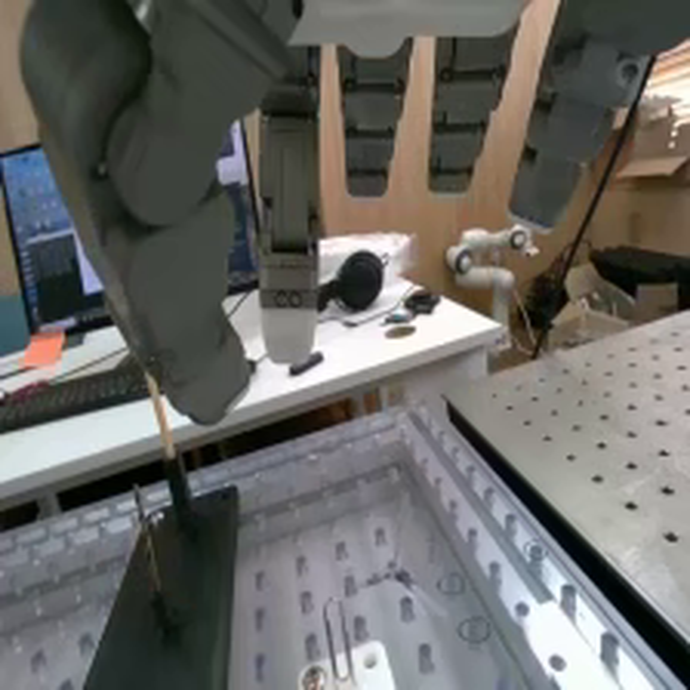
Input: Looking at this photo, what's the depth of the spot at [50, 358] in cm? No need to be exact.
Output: 91 centimetres
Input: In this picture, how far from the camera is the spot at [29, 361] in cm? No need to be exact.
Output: 90 centimetres
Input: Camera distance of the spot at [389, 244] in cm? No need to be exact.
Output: 114 centimetres
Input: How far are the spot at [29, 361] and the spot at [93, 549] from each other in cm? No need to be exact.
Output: 79 centimetres
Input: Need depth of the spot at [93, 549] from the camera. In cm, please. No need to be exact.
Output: 31 centimetres
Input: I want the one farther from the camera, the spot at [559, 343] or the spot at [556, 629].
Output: the spot at [559, 343]
